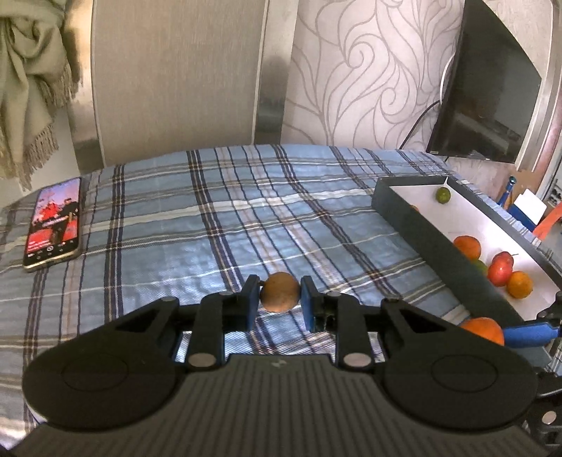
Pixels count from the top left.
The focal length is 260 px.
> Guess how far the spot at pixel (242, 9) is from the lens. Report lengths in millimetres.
approx. 319 mm
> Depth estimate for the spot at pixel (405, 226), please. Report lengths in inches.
approx. 11.1 in
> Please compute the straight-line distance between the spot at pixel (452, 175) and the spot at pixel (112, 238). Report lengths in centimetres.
approx. 62.1 cm
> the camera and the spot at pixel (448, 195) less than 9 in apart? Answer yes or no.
no
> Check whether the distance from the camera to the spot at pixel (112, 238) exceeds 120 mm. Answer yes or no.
yes
